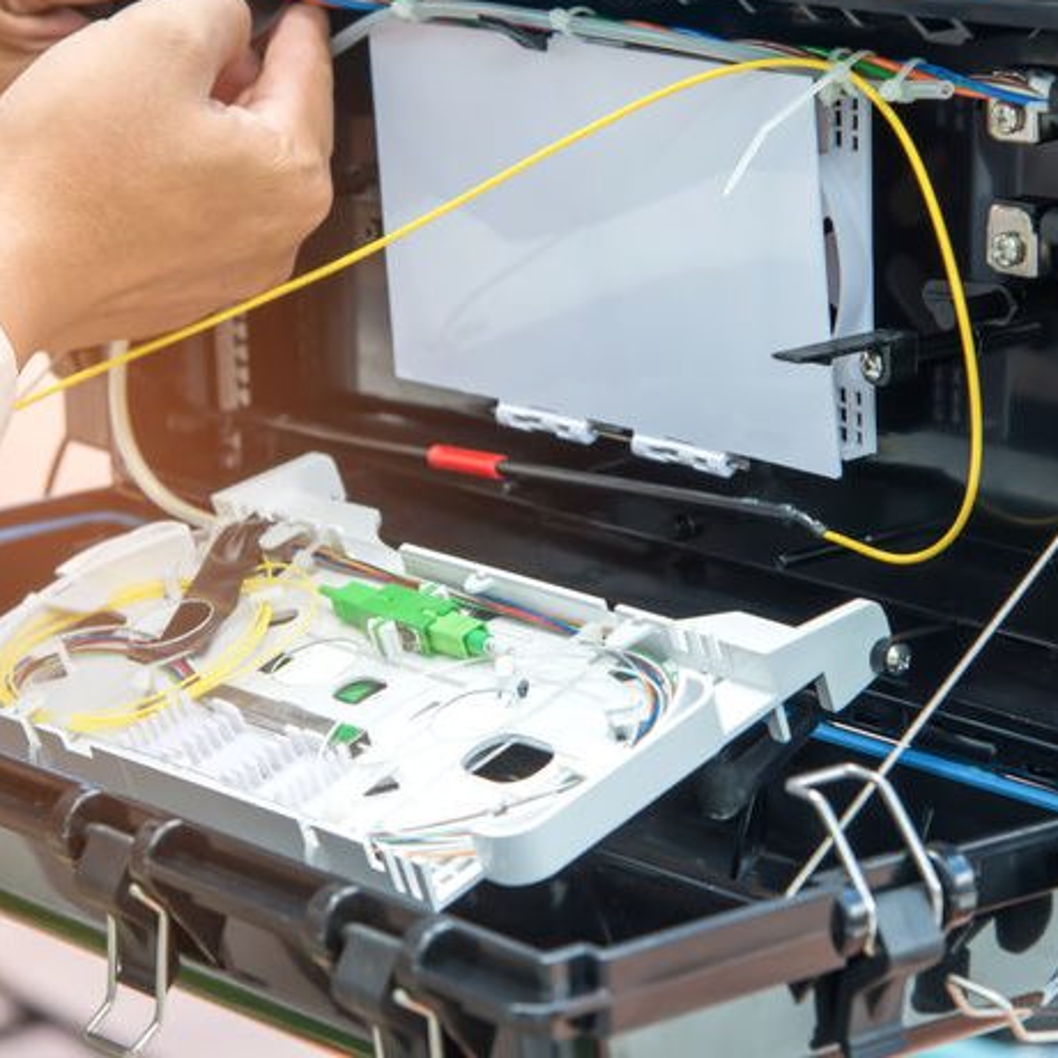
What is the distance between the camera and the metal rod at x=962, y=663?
~1088mm
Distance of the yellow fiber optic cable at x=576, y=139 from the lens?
~1167mm
